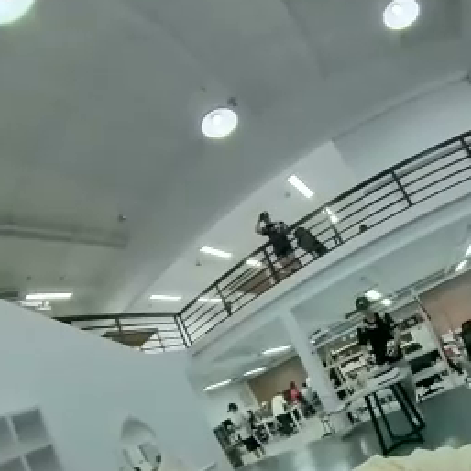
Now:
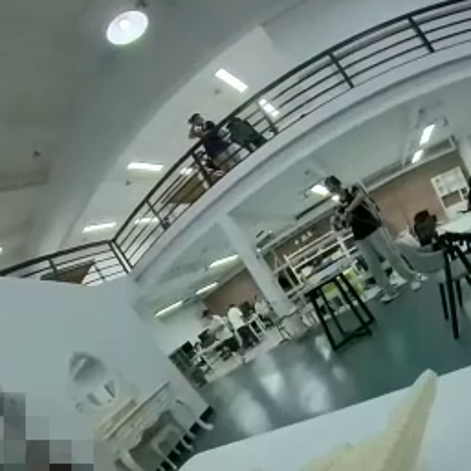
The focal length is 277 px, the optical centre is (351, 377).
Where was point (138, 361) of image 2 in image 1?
[186, 436]
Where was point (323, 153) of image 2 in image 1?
[380, 264]
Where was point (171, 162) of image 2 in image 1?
[242, 254]
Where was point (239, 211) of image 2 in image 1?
[299, 309]
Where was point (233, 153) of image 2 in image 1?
[299, 256]
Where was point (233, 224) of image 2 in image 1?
[293, 319]
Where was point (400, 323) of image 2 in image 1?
[450, 428]
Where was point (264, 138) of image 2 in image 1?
[328, 247]
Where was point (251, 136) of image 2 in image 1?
[315, 244]
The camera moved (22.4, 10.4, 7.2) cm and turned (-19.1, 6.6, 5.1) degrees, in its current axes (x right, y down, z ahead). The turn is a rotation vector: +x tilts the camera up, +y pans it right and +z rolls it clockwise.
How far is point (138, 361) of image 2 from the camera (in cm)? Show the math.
In image 1: (186, 436)
Lens distortion: too large to triangulate
Depth ≈ 285.3 cm
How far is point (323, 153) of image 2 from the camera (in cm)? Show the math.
In image 1: (380, 264)
Lens distortion: too large to triangulate
Depth ≈ 391.6 cm
